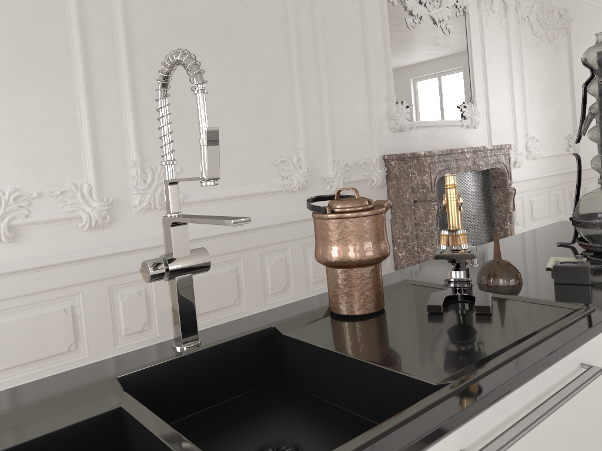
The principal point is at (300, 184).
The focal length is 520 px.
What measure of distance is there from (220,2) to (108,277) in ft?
6.95

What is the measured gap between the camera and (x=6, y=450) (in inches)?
28.2

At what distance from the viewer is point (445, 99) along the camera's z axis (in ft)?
18.4

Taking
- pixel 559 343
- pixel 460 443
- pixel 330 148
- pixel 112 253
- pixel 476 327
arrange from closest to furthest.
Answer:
pixel 460 443, pixel 559 343, pixel 476 327, pixel 112 253, pixel 330 148

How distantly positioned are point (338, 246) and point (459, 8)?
5.39 meters

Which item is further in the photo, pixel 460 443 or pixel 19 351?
pixel 19 351

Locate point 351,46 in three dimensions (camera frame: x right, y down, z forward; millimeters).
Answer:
(456, -1247, 4715)

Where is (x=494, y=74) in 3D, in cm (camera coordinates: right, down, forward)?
(231, -132, 623)

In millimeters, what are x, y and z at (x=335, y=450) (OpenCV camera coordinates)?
(41, 315, 613)

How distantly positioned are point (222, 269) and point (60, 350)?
1176mm

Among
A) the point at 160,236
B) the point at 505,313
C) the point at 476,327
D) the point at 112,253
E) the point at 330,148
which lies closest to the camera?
the point at 476,327

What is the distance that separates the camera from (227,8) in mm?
3898

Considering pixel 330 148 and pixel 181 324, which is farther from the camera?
pixel 330 148

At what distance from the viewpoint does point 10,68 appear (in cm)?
298

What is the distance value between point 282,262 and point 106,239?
1.40m

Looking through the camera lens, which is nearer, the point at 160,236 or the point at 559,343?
the point at 559,343

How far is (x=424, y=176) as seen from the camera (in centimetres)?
463

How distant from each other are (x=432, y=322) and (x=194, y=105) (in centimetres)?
296

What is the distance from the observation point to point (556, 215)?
711cm

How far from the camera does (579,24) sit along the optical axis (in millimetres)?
7767

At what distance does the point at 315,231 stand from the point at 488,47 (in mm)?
5715

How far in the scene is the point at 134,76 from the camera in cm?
343

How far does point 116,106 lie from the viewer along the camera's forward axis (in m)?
3.35
